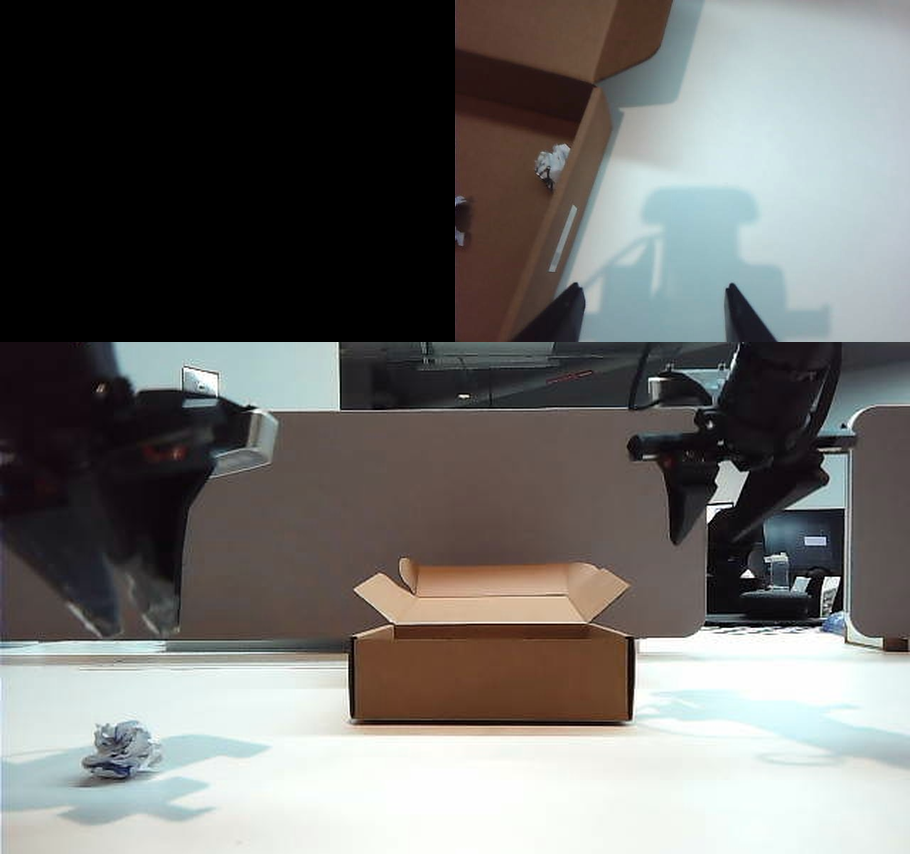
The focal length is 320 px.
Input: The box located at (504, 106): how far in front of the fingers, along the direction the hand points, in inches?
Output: ~7.5 in
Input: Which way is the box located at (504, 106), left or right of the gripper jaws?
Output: left
